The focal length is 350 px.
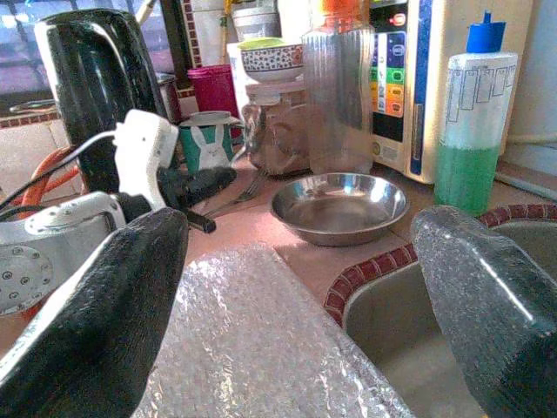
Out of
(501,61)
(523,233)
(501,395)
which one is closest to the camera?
(501,395)

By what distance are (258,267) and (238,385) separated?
4.88 inches

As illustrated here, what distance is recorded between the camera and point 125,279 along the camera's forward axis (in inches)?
2.53

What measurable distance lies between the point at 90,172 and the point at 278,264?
1.124ft

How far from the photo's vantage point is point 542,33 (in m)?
0.437

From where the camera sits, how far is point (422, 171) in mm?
435

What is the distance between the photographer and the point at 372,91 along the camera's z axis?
0.483 metres

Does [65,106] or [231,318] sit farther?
[65,106]

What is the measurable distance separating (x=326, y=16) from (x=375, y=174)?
221 mm

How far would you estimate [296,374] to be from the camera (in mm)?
222

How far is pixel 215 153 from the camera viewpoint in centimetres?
54.6

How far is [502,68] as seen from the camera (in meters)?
0.326

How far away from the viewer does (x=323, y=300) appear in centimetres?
30.6

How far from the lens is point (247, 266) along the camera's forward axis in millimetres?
338

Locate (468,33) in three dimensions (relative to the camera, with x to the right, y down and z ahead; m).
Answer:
(0.204, -0.183, 0.372)

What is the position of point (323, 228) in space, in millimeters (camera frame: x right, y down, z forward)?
(52, 29, 409)

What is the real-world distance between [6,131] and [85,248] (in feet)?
2.346

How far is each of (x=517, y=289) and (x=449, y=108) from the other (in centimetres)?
35.3

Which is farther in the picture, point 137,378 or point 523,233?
point 523,233

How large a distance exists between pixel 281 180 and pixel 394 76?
0.221 m

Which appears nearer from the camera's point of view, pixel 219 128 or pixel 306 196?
pixel 306 196

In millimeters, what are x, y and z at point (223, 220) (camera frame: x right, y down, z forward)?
(-73, 22, 463)

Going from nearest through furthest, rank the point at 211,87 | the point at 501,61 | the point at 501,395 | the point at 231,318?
the point at 501,395
the point at 231,318
the point at 501,61
the point at 211,87
